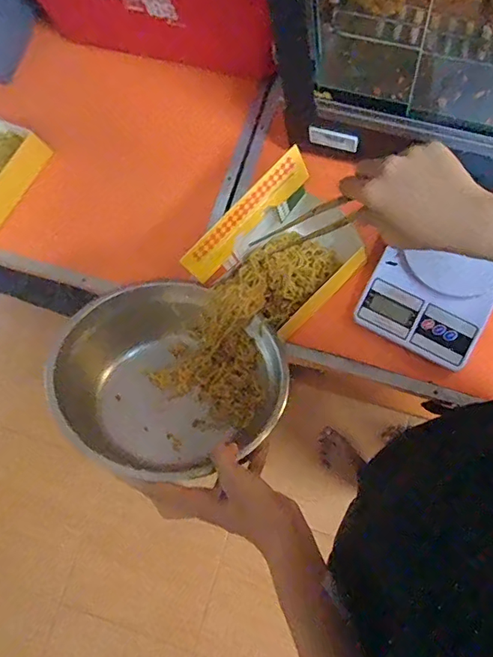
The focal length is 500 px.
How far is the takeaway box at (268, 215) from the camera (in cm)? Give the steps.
Edges: (183, 268), (300, 151)
Real span ≈ 19.1 cm
Span in the image = √((300 − 183)² + (268 − 151)²) = 165 px
Depth = focal length × real span / span in the image = 500 × 19.1 / 165 = 57.9 cm
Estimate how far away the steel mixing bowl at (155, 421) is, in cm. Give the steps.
Edges: (44, 383), (290, 381)
Real span ≈ 26.6 cm
Span in the image = √((290 − 44)² + (383 − 381)²) = 246 px
Depth = focal length × real span / span in the image = 500 × 26.6 / 246 = 54.1 cm
